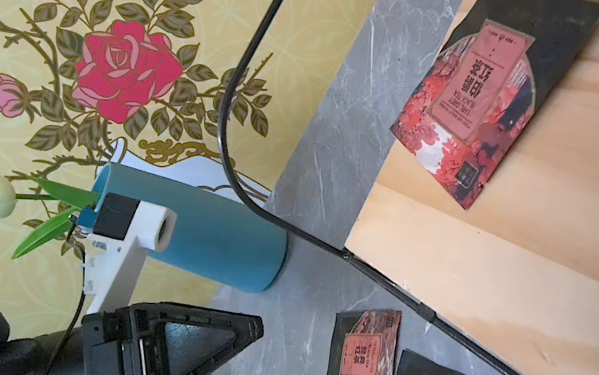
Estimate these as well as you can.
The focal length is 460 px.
> Determine the distance from pixel (x=72, y=177) to pixel (x=407, y=79).
A: 45.9 cm B: 21.3 cm C: 4.6 cm D: 9.9 cm
A: 45.9 cm
> Estimate the real-world distance between pixel (x=268, y=63) and pixel (x=372, y=298).
A: 67.9 cm B: 40.4 cm C: 114.2 cm
B: 40.4 cm
> Looking at this photo, what's the depth of pixel (x=268, y=63)?
A: 43.9 cm B: 27.0 cm C: 71.2 cm D: 115.6 cm
C: 71.2 cm
> Is pixel (x=447, y=146) more remote from the camera than pixel (x=282, y=342)?
A: Yes B: No
B: No
> i need the depth for pixel (x=388, y=173)
A: 12.0 cm B: 22.6 cm
B: 22.6 cm
> At what distance from the camera does pixel (x=372, y=298) appear?
A: 21.2 cm B: 90.6 cm C: 43.8 cm D: 187.6 cm
C: 43.8 cm
